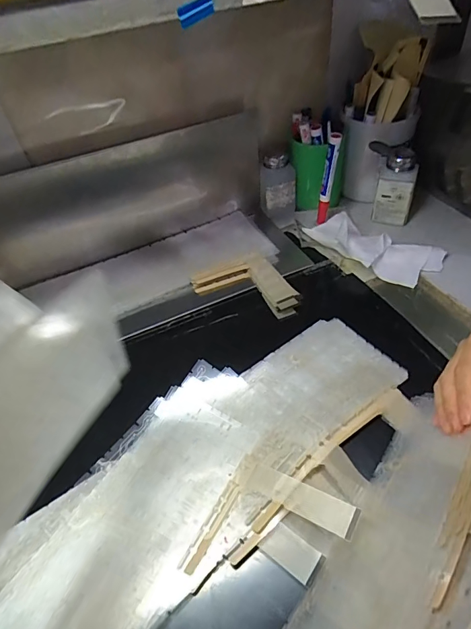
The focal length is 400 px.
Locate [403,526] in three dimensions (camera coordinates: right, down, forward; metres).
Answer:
(0.122, 0.154, 0.291)

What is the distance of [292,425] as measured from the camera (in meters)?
0.402

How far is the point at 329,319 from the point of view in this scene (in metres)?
0.506

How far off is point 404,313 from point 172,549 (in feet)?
1.243

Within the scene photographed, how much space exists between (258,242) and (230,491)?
382 mm

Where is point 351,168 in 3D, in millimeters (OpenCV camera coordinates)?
(187, -236, 643)

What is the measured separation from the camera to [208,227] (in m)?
0.663

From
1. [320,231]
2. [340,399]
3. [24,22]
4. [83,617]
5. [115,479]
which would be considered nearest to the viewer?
[24,22]

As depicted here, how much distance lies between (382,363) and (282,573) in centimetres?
23.5

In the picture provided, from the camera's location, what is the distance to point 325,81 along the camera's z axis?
2.069 ft

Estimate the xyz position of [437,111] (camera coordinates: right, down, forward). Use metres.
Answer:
(0.287, -0.289, 0.570)

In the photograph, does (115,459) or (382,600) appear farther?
(115,459)

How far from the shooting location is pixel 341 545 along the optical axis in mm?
323

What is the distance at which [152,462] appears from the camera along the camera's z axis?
0.389 meters

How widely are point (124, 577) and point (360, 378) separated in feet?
0.953

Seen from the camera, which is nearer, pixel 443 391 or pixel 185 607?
pixel 185 607

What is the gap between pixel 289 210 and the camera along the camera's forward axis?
67.3 centimetres

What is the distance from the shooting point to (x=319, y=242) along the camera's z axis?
0.613 metres

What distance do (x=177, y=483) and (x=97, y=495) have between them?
75 millimetres

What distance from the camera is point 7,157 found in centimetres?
50.7

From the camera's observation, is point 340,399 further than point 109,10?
Yes

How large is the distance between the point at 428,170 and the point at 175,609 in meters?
0.655

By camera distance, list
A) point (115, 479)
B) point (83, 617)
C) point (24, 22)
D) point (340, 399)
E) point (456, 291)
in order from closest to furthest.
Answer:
point (24, 22) < point (83, 617) < point (115, 479) < point (340, 399) < point (456, 291)
